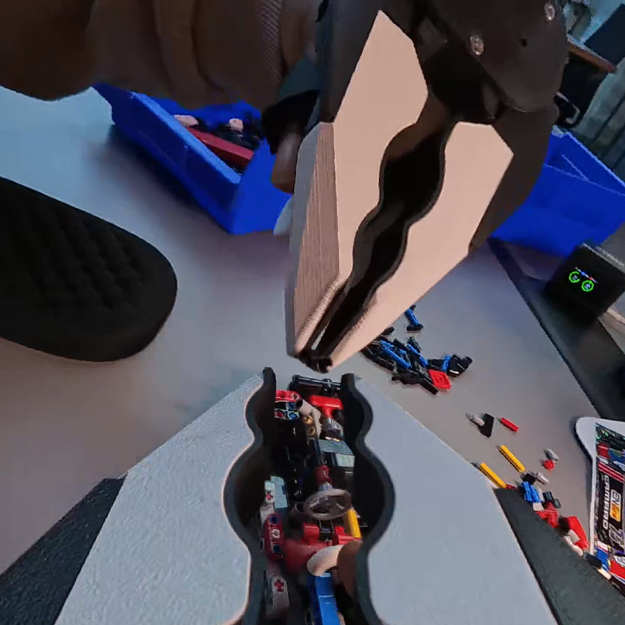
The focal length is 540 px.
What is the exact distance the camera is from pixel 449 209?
0.594ft

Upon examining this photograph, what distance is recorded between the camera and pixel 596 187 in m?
0.703

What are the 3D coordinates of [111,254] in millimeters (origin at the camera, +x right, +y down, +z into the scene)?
(-132, -32, 369)

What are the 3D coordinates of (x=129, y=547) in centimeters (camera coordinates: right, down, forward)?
(-2.8, 3.6, 7.5)

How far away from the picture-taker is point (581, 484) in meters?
0.397

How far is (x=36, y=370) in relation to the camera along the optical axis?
294 millimetres

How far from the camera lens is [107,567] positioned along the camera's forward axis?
0.072m

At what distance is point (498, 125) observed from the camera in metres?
0.198

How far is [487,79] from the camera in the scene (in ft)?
0.639

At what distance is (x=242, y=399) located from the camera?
0.117m

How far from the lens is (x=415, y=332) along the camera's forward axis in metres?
0.480
